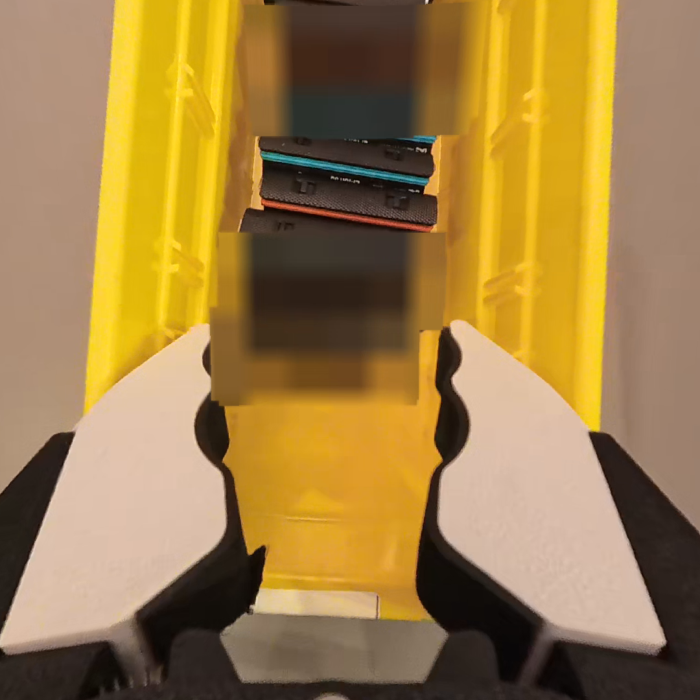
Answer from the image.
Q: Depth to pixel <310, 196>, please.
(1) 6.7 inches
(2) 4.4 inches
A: 1
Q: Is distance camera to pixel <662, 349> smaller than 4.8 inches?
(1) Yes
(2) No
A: 2
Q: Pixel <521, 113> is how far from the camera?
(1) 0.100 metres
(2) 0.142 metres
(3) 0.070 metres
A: 2
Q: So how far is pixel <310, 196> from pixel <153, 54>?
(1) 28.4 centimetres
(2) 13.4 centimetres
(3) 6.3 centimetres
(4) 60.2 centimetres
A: 3
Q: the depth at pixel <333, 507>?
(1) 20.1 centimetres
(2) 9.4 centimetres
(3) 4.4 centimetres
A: 1
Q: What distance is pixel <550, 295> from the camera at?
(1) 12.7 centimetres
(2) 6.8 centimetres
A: 1
